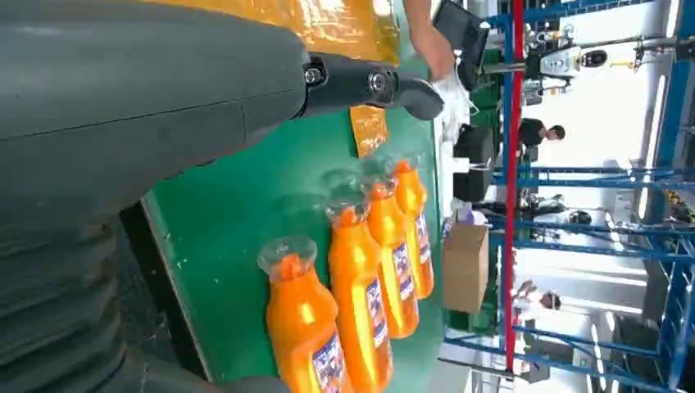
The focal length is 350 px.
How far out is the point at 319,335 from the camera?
38.2 centimetres

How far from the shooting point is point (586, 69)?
341.1cm

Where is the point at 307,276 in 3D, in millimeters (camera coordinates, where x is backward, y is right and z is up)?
(-387, -50, -86)

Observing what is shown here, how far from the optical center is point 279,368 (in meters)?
0.402

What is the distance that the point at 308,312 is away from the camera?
1.243ft

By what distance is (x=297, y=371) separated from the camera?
0.380 meters

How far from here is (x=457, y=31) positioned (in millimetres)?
886

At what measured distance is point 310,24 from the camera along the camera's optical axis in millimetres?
431

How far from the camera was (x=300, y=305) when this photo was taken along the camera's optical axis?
1.235ft

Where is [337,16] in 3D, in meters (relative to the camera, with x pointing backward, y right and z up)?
(-0.483, -0.022, 0.252)

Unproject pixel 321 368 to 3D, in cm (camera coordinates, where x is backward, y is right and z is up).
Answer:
(-39.4, -3.5, -19.1)

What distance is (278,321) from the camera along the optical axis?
14.81 inches
